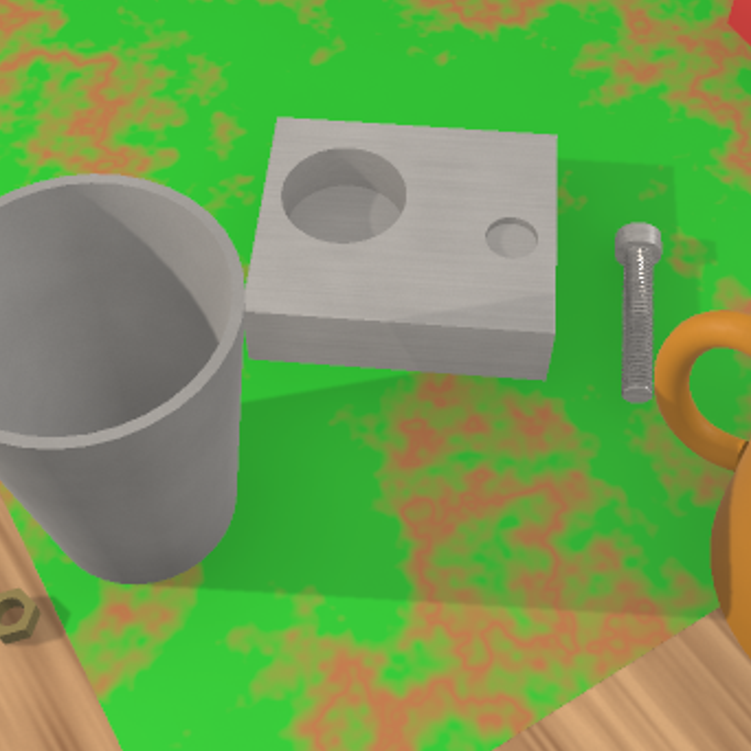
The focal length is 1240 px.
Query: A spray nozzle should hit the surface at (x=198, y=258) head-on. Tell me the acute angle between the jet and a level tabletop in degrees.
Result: 7°
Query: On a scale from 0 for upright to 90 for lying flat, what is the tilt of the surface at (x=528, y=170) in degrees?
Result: 90°
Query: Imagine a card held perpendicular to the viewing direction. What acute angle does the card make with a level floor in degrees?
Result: 32°
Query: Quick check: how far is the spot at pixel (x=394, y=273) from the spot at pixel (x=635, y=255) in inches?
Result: 3 in
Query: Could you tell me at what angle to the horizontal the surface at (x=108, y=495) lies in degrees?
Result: 83°
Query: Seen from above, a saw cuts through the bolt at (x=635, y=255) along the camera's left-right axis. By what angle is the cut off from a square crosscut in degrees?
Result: 8°
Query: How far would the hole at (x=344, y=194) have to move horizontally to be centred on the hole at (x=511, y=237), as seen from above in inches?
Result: 2 in
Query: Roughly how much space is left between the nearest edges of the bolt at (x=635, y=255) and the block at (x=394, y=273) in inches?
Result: 1 in
